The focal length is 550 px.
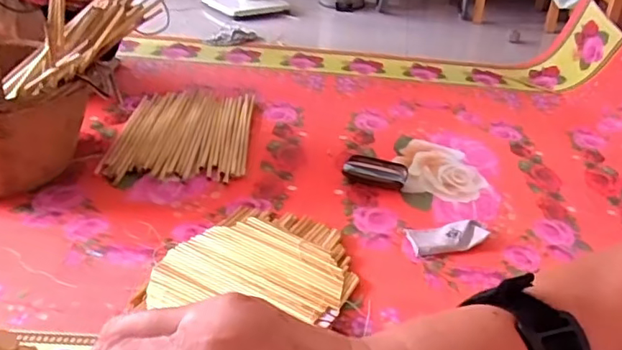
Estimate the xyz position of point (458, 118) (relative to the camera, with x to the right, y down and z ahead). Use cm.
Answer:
(47.1, -17.9, 169.7)

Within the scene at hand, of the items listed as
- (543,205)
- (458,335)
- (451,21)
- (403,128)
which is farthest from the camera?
(451,21)

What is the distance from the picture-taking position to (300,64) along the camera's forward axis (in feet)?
6.553

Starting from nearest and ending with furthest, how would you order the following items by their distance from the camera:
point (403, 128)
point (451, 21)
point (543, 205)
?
point (543, 205)
point (403, 128)
point (451, 21)

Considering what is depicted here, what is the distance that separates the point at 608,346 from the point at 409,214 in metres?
0.993

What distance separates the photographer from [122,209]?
1.240m

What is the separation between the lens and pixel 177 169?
4.474ft

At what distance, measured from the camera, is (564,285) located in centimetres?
27.6

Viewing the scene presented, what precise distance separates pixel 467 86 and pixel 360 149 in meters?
0.625

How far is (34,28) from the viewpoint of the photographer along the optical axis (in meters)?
1.482

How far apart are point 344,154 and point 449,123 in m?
0.394

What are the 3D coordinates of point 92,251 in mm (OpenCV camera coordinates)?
(-413, 148, 1118)

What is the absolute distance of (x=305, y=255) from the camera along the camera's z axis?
43.07 inches

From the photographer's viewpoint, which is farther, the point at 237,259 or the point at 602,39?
the point at 602,39

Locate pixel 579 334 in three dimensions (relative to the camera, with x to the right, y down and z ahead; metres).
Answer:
(0.127, 0.076, 0.248)

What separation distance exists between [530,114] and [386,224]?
2.697 feet

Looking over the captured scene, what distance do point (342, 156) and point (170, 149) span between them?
17.17 inches

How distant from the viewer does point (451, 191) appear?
135.8 centimetres

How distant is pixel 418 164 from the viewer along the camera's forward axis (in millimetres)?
1430

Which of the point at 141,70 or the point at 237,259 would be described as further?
the point at 141,70

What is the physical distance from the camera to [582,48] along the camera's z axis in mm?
1900

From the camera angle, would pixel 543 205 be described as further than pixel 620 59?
No

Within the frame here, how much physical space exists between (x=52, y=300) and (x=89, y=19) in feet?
1.859
